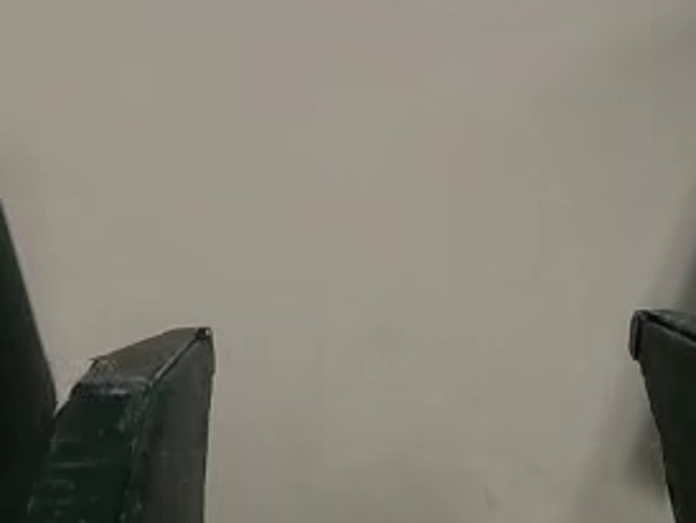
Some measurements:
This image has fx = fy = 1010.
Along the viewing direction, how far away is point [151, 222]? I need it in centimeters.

25.4 cm

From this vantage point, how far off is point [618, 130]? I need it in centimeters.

26.8 cm

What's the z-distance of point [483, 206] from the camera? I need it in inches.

9.7 in

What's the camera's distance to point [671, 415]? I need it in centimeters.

9.6 cm

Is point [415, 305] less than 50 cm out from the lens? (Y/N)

Y

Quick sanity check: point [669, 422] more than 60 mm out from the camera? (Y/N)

Y

